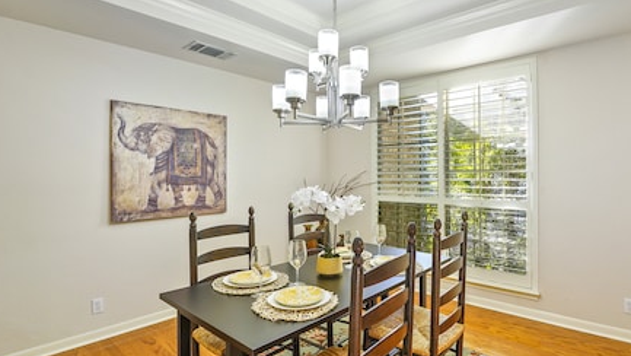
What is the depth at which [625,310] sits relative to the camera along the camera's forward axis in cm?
246

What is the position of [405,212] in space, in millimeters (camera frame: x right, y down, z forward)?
(1017, 386, 3861)

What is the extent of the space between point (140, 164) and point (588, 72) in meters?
3.72

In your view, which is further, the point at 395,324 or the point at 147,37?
the point at 147,37

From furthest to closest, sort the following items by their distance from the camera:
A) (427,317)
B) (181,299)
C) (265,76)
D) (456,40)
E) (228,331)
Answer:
(265,76)
(456,40)
(427,317)
(181,299)
(228,331)

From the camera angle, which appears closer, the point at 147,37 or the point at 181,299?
the point at 181,299

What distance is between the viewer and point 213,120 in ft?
11.8

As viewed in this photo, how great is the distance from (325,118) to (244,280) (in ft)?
3.48

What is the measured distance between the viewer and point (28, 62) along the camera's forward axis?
9.03 ft

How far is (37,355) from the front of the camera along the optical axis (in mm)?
2727

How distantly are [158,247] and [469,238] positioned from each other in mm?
2872

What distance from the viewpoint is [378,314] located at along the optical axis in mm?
1267

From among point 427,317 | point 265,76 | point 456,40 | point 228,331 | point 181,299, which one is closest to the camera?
point 228,331

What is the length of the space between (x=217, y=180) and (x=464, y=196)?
7.87ft

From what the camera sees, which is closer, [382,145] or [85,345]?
[85,345]

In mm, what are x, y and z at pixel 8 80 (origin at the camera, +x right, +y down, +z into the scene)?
(-2031, -639, 2683)

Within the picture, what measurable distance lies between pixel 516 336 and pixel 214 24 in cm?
334

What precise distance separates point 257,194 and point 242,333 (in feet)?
8.74

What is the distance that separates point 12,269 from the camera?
269 centimetres

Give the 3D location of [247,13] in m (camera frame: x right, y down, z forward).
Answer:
(-0.49, -1.21, 2.80)

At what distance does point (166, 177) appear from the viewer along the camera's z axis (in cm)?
329

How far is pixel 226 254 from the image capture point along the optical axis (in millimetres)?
2263

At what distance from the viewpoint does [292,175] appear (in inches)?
168
